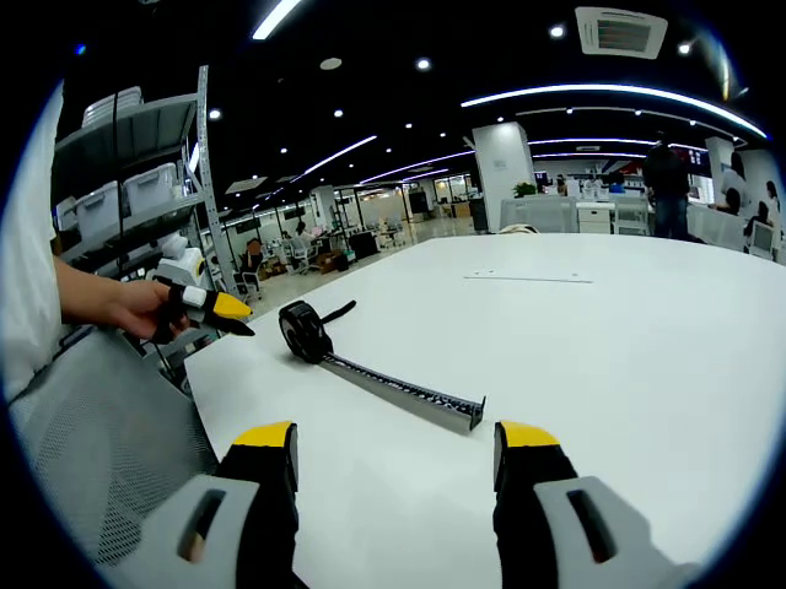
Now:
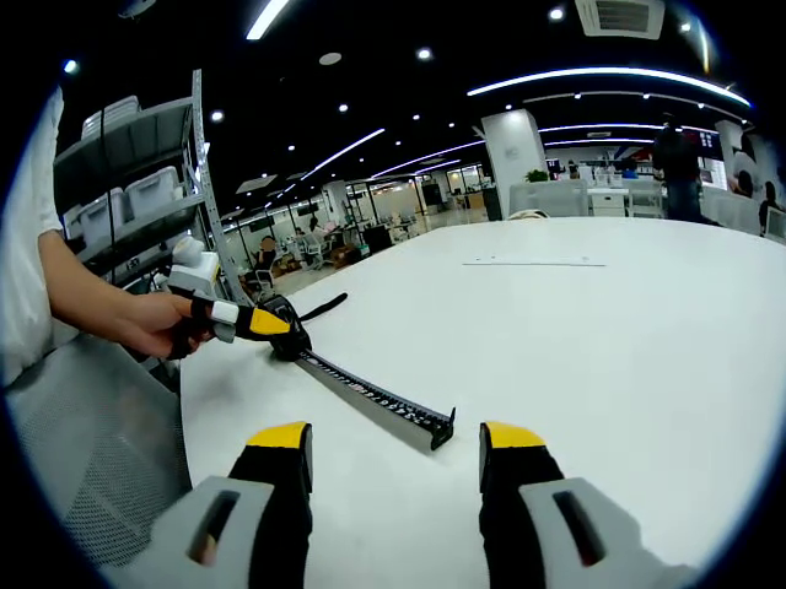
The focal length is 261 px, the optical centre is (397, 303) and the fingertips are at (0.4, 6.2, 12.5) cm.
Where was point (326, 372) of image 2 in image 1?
[355, 373]
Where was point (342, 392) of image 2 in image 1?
[375, 389]
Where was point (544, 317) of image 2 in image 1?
[544, 326]
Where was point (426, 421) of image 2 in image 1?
[461, 408]
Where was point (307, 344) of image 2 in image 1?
[330, 347]
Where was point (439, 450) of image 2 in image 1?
[475, 432]
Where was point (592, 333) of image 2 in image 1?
[585, 340]
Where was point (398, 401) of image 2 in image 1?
[433, 395]
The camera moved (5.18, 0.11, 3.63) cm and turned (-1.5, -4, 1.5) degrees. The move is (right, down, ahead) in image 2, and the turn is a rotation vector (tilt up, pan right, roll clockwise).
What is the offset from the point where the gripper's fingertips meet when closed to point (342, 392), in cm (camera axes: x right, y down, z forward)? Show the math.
Same point in image 1: (375, 389)
Lens distortion: small
With the camera's turn undone = (375, 389) rotated by (1.5, 4, -1.5) degrees = (396, 382)
Parallax in x = 396 - 342 = 54 px
Pixels from centre = 396 - 397 = -1 px
Depth = (focal length * move right - pixels from centre * move ahead) / parallax = (261 * 5.18 - (-1) * 3.63) / 54 = (1351.98 - (-3.63)) / 54 = 1355.61 / 54 = 25.1 cm
Right of the camera ≈ -5.6 cm
Down from the camera ≈ 8.9 cm
Offset = (right, down, depth) - fingertips = (-5.6, 8.9, 25.1) - (0.4, 6.2, 12.5) = (-6.0, 2.7, 12.6) cm
If I closed now, would that point be between the fingertips? no
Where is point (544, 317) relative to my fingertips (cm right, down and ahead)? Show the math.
Same point in image 1: (544, 326)
Lens distortion: too large to triangulate
Depth by eye ≈ 26.6 cm
Right of the camera ≈ 17.0 cm
Down from the camera ≈ 1.5 cm
Offset = (right, down, depth) - fingertips = (17.0, 1.5, 26.6) - (0.4, 6.2, 12.5) = (16.6, -4.7, 14.1) cm
If I closed now, would that point be between the fingertips? no
